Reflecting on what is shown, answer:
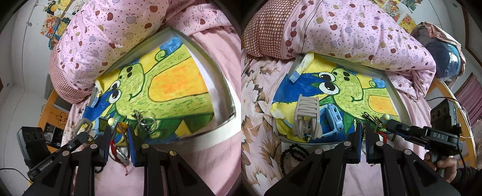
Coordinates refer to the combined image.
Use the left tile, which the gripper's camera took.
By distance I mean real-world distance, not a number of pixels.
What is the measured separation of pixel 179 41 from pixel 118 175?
0.323 m

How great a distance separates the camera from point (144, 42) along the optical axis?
207 mm

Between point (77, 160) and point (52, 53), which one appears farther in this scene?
point (52, 53)

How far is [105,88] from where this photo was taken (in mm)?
342

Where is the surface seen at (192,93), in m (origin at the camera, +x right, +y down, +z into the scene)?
(0.109, -0.017, 0.105)

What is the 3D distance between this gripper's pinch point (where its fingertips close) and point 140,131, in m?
0.047

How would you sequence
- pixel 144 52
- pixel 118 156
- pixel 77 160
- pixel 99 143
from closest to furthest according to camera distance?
pixel 77 160 → pixel 99 143 → pixel 118 156 → pixel 144 52

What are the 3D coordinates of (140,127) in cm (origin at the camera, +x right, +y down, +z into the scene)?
(3.9, 4.1, 16.0)

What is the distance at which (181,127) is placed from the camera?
101 millimetres

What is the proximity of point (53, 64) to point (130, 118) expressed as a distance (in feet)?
1.509

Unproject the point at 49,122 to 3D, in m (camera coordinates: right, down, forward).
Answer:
(-0.443, 0.109, 0.462)

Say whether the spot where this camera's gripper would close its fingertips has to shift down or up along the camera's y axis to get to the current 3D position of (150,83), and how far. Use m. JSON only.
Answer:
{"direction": "up", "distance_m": 0.082}

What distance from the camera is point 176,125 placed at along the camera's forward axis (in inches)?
4.29

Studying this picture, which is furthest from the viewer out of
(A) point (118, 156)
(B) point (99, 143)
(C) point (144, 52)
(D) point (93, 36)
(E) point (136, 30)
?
(C) point (144, 52)

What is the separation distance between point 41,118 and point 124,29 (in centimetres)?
61.8

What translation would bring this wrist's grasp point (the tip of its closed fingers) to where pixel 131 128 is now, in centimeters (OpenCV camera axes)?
(1.4, -0.7, -1.9)

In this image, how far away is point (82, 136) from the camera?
5.75 inches

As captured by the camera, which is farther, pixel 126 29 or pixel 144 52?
pixel 144 52

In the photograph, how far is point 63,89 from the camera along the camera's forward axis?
1.302 ft

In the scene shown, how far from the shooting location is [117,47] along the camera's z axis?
188 mm

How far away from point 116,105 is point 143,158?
0.189 m

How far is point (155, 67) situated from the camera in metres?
0.188

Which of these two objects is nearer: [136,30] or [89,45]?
[136,30]

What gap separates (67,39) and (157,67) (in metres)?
0.345

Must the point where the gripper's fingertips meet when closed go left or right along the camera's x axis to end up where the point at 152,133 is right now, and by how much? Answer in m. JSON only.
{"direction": "right", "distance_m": 0.051}

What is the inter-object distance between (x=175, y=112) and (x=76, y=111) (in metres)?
0.528

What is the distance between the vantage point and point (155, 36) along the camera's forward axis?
18.3 cm
